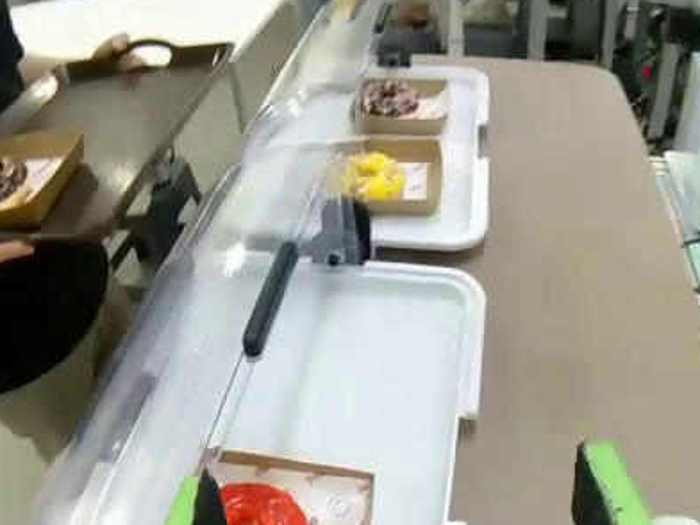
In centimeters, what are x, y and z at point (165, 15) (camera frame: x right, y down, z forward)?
(-43.9, -59.5, 143.5)

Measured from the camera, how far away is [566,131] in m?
0.911

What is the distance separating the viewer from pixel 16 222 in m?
0.511

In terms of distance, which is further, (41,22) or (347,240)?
(41,22)

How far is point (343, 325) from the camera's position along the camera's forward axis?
0.635 meters

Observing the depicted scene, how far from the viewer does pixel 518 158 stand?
0.857m

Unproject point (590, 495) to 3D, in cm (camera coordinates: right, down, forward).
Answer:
(4.9, 4.7, 11.9)

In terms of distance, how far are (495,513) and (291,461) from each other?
0.167 meters

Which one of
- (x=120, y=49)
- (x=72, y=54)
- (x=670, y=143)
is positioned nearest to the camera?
(x=120, y=49)

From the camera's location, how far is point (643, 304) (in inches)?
25.27

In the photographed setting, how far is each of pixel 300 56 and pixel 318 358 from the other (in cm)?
37.1

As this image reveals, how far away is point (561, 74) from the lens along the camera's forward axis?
1058mm

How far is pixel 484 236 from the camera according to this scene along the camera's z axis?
0.702 m

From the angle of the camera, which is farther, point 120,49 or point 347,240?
point 120,49

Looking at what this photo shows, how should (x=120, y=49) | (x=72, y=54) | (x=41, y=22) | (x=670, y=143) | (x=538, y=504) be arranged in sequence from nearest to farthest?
(x=538, y=504)
(x=120, y=49)
(x=72, y=54)
(x=41, y=22)
(x=670, y=143)

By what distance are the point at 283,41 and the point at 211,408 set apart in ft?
10.384

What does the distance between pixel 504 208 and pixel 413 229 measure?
0.419 ft

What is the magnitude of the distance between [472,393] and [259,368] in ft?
0.652

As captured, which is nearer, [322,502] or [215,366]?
[215,366]

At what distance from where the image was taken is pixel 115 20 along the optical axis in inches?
57.40

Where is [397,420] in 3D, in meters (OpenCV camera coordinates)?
(0.041, 0.136, 0.549)

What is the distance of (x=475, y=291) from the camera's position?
628 millimetres

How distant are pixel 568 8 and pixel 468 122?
2.275m
